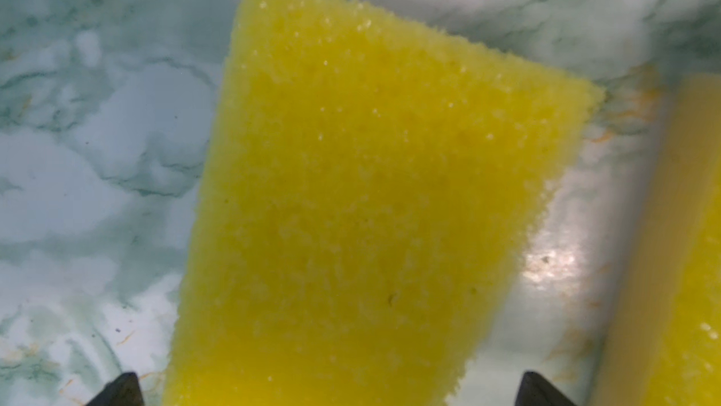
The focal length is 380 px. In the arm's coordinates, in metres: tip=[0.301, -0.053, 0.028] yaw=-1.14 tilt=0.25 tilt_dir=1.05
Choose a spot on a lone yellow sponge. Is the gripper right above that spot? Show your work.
Lone yellow sponge: at (347, 233)
Spot straight below the gripper: (323, 390)
Gap right in the image ≈ 0.006 m
Gap up in the image ≈ 0.039 m
Image right, in the arm's axes = (cos(yaw), sin(yaw)) = (cos(-1.14), sin(-1.14)) = (0.418, -0.909)
Image up, in the arm's axes = (-sin(yaw), cos(yaw)) = (0.909, 0.418)
Move = gap right * image right + gap up * image up = 0.006 * (0.418, -0.909) + 0.039 * (0.909, 0.418) = (0.038, 0.011) m
New position = tip + move = (0.301, -0.053) + (0.038, 0.011) = (0.339, -0.042) m
Length of the move = sqrt(0.038^2 + 0.011^2) = 0.040 m
Lined up (within 0.02 m)? 0.040 >= 0.02, so no
